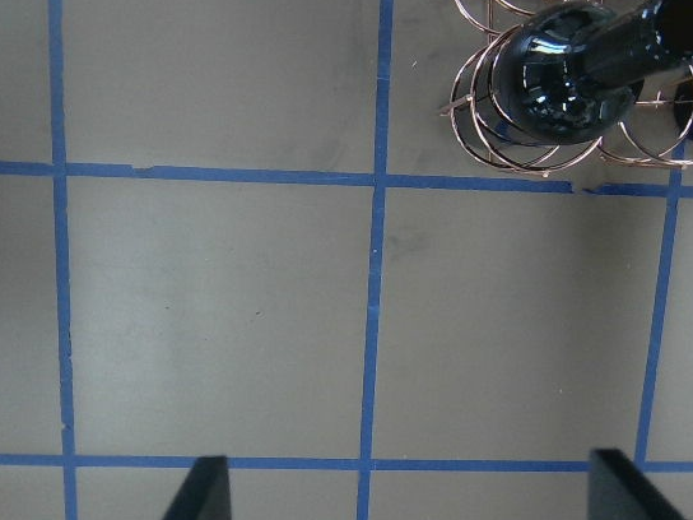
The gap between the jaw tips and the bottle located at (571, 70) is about 7.9 in.
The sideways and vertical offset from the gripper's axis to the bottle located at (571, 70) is 3.4 in to the right and 5.1 in up.
